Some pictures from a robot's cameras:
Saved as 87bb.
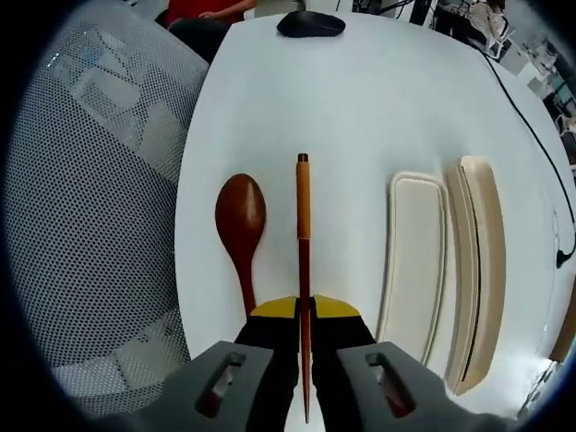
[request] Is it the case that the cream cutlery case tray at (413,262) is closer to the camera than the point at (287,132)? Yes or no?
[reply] Yes.
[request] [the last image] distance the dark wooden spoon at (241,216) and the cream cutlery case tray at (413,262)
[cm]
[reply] 13.3
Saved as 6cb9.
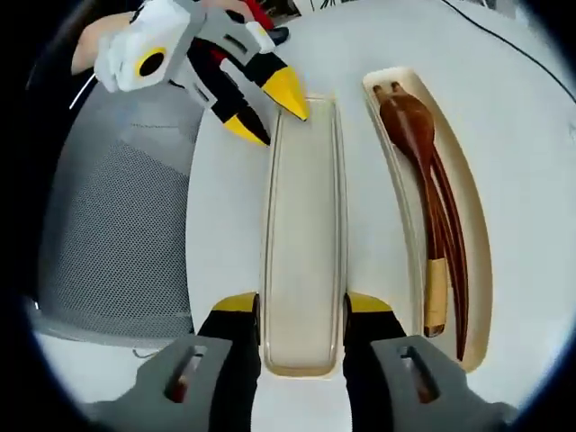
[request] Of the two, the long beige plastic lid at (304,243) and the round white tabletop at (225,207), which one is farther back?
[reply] round white tabletop
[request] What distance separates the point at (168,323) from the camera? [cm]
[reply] 17.4
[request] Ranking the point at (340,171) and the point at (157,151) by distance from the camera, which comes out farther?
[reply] point at (157,151)
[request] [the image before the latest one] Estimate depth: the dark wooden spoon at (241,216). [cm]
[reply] 13.5
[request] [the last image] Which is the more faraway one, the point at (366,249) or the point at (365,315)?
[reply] point at (366,249)
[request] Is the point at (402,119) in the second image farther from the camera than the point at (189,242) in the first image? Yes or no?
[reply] No.
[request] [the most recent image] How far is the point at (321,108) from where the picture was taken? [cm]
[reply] 13.7
